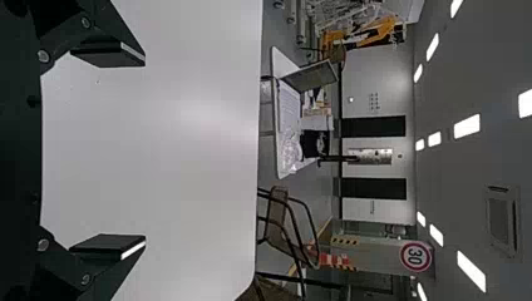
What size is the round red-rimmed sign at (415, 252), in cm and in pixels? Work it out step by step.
True size ≈ 47.1 cm
Opposite edges: (415, 242), (415, 271)
Apparent size = 271 - 242 = 29 px
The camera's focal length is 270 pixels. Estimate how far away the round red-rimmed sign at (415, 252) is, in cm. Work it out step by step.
Depth = focal length * true size / apparent size = 270 * 47.1 / 29 = 438.5 cm
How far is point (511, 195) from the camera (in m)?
3.227
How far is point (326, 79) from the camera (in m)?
1.341
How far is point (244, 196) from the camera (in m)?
0.657
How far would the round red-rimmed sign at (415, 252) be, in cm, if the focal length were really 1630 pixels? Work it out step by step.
Depth = focal length * true size / apparent size = 1630 * 47.1 / 29 = 2647.3 cm
